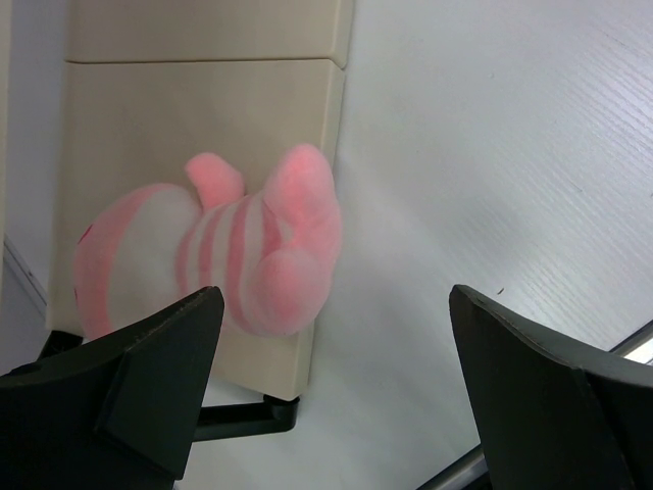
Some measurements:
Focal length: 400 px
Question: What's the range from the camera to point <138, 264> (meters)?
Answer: 0.221 m

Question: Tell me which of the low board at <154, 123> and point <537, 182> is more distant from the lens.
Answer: the low board at <154, 123>

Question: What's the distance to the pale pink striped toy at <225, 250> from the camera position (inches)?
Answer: 8.2 in

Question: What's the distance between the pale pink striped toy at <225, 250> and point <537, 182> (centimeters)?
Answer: 18.7 cm

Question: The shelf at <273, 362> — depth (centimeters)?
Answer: 27.3 cm

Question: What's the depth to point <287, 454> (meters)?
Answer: 0.305 m

